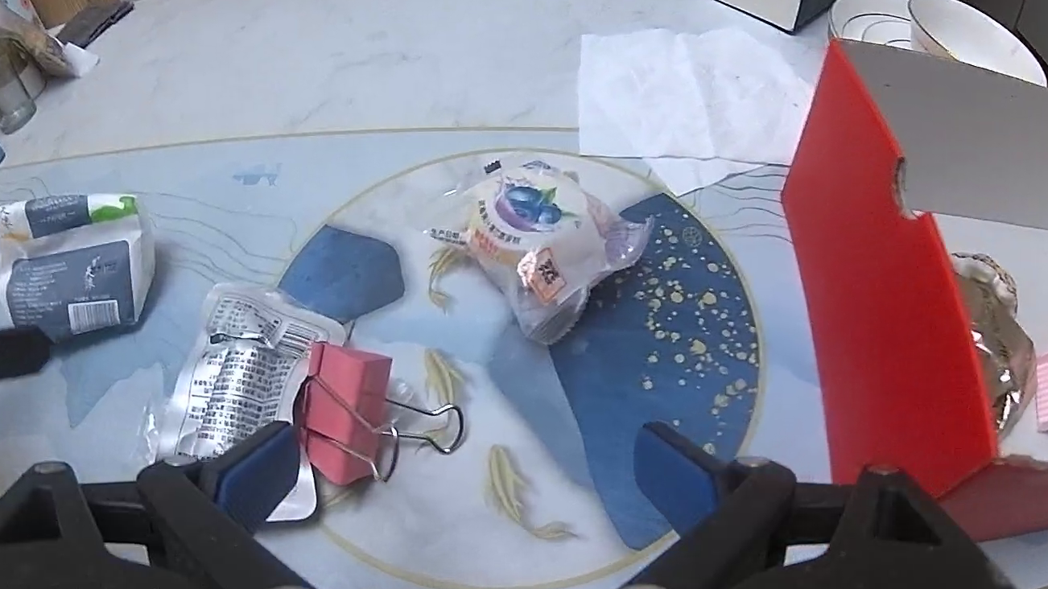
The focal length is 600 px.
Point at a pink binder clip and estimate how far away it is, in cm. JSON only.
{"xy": [345, 408], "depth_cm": 22.2}
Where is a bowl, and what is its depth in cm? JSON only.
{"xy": [949, 30], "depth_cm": 29.4}
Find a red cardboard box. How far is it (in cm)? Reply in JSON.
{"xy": [885, 303], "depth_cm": 18.8}
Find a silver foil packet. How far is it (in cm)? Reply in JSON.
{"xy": [233, 368], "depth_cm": 23.9}
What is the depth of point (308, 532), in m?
0.23
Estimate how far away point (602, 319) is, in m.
0.28
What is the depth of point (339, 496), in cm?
24.0
